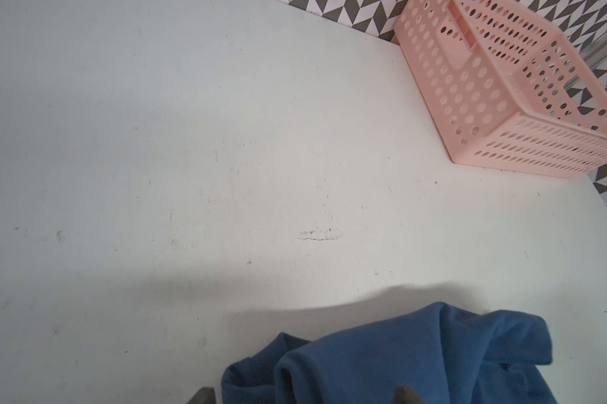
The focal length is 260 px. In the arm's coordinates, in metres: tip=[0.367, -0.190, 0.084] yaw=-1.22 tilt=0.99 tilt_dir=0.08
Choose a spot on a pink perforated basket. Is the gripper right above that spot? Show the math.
Pink perforated basket: pixel (493, 100)
Going straight down, the gripper lands at: (245, 384)
Offset right in the image: about 0.233 m
Offset up in the image: about 0.250 m
Image right, in the arm's axes = (cos(yaw), sin(yaw)) = (cos(-1.22), sin(-1.22)) = (0.344, -0.939)
Image up, in the arm's axes = (-sin(yaw), cos(yaw)) = (0.939, 0.344)
Move = offset right * image right + offset up * image up = 0.233 * (0.344, -0.939) + 0.250 * (0.939, 0.344) = (0.315, -0.133) m
Target = tip + move = (0.367, -0.190) + (0.315, -0.133) = (0.682, -0.323) m
Distance to move = sqrt(0.315^2 + (-0.133)^2) = 0.342 m
Lined up (within 0.02 m)? 0.342 >= 0.02, so no
